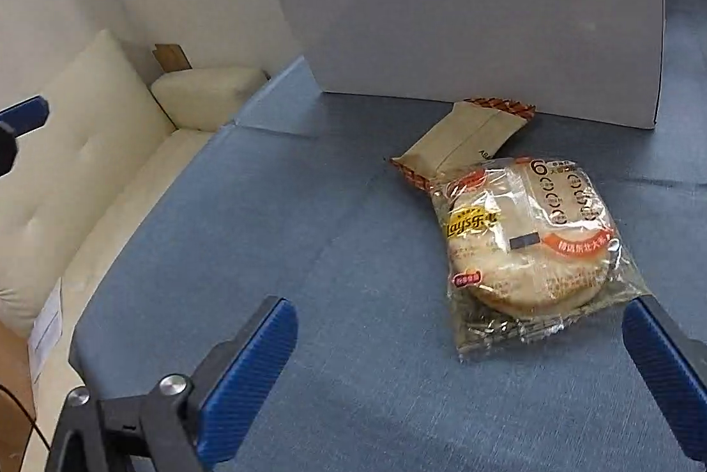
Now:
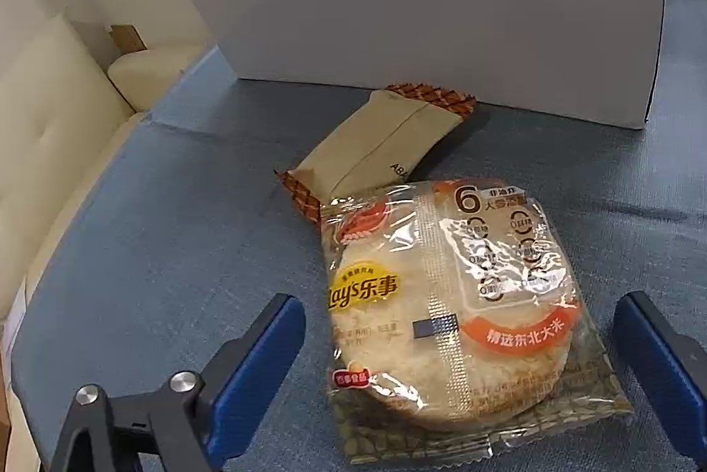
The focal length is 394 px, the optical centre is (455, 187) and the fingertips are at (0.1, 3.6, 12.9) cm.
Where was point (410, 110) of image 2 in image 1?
[488, 115]
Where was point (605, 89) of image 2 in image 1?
[623, 100]
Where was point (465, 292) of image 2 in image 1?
[542, 220]
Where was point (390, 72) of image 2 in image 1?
[455, 88]
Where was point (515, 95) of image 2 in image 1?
[557, 106]
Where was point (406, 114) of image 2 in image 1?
[485, 117]
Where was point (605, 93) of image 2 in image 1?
[624, 103]
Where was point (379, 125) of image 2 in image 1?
[466, 124]
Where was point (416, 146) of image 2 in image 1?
[496, 138]
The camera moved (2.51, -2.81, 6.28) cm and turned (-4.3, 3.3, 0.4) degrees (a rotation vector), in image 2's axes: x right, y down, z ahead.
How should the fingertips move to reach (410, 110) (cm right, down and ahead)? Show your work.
In image 1: (488, 115)
Lens distortion: small
Corrected for the turn = (488, 115) rotated by (4.3, -3.3, -0.4) degrees = (465, 84)
Disparity in x = 465 - 410 = 55 px
Pixels from centre = 465 - 455 = 10 px
Depth = (focal length × move right - pixels from centre × move ahead) / disparity = (394 × 2.51 - 10 × 6.28) / 55 = (988.94 - 62.8) / 55 = 926.14 / 55 = 16.8 cm
Right of the camera = (x - centre x) × depth / focal length = (410 - 455) × 16.8 / 394 = -1.9 cm
Down from the camera = (y - centre y) × depth / focal length = (110 - 187) × 16.8 / 394 = -3.3 cm
Offset = (right, down, depth) - fingertips = (-1.9, -3.3, 16.8) - (0.1, 3.6, 12.9) = (-2.0, -6.9, 3.9) cm
Between the fingers? no
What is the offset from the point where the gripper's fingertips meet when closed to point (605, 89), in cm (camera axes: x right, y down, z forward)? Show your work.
In image 1: (623, 100)
Lens distortion: too large to triangulate
Estimated depth ≈ 14.8 cm
Right of the camera ≈ 6.1 cm
Down from the camera ≈ -4.0 cm
Offset = (right, down, depth) - fingertips = (6.1, -4.0, 14.8) - (0.1, 3.6, 12.9) = (6.0, -7.6, 1.9) cm
Between the fingers? no
